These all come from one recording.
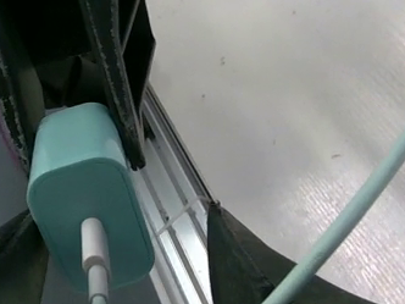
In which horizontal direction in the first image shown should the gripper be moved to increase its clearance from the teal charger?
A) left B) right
B) right
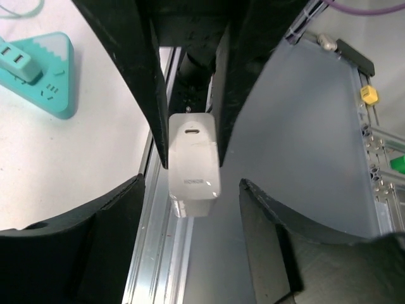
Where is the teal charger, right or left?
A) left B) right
A) left
